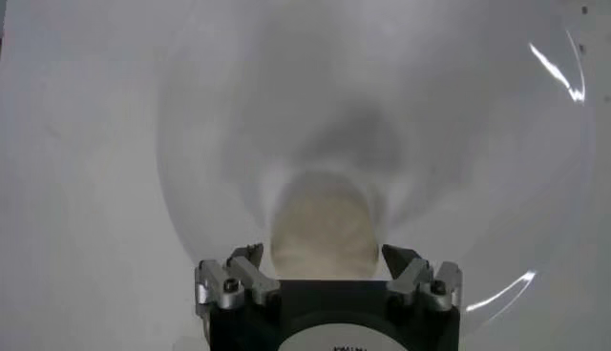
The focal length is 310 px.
(1) Tell me if point [372, 312] is farther away than point [43, 327]. Return a boolean.
Solution: false
(2) Camera distance of point [295, 184]?
Solution: The depth is 9.8 in.
(3) depth from camera for point [101, 327]
Solution: Depth: 10.2 in.
(4) What is the distance between point [295, 184] and point [43, 327], measured point to point?
Solution: Straight line: 9.5 in.
(5) Please tell me the depth of point [578, 293] as seen from the camera.
Solution: Somewhere near 10.3 in.
(6) does point [278, 103] exceed 20 in in distance from the camera
Return a boolean.
Solution: false
